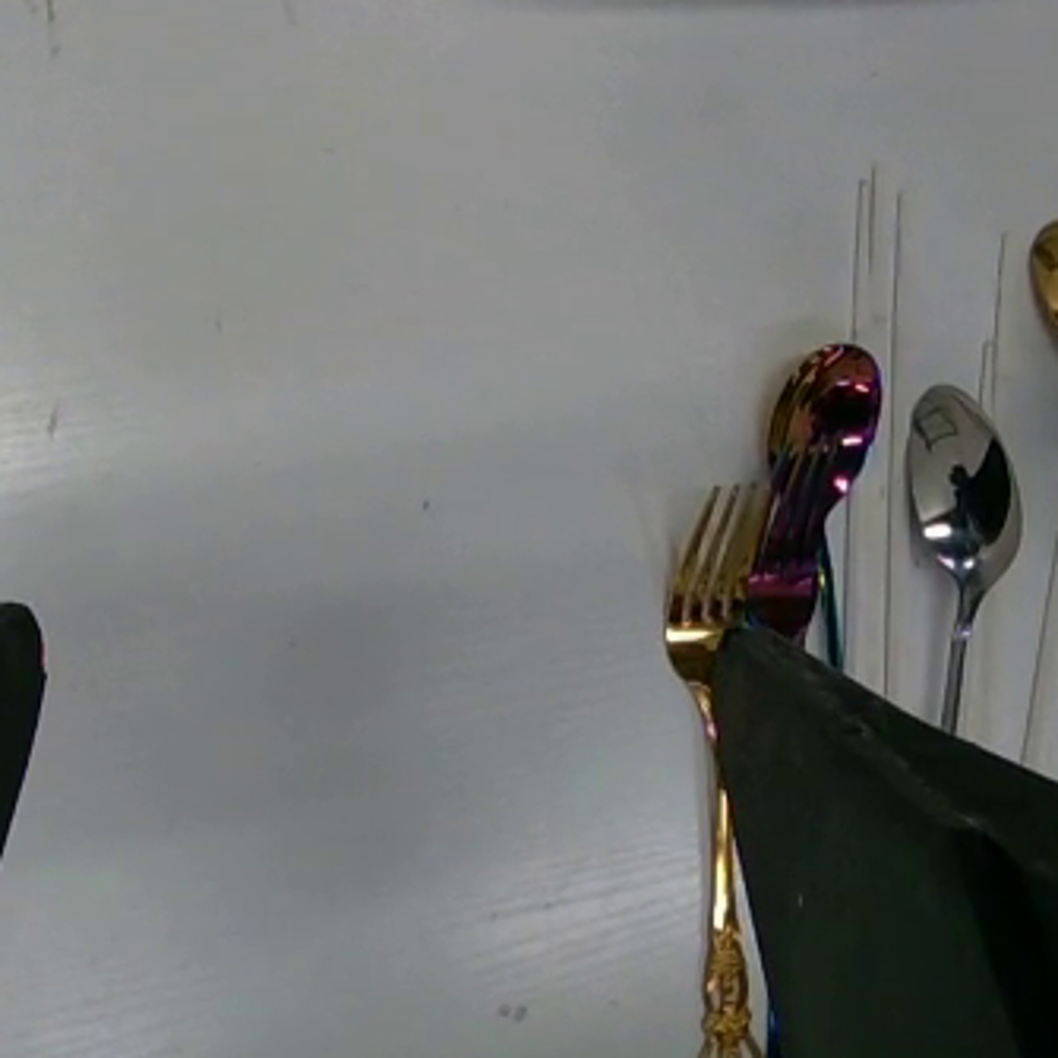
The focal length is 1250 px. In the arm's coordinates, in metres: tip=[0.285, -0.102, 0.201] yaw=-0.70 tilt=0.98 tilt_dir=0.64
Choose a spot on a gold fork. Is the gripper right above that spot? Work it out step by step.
Gold fork: pixel (712, 582)
Going straight down, the gripper lands at: (166, 604)
Error right in the image ≈ 0.164 m
Error up in the image ≈ 0.006 m
Image right, in the arm's axes = (cos(yaw), sin(yaw)) = (cos(-0.70), sin(-0.70)) = (0.765, -0.644)
Image up, in the arm's axes = (-sin(yaw), cos(yaw)) = (0.644, 0.765)
Move = error right × image right + error up × image up = 0.164 × (0.765, -0.644) + 0.006 × (0.644, 0.765) = (0.129, -0.101) m
Target = tip + move = (0.285, -0.102) + (0.129, -0.101) = (0.414, -0.203) m
Distance to move = √(0.129² + (-0.101)²) = 0.164 m
Lined up (within 0.02 m)? 0.164 ≥ 0.02, so no
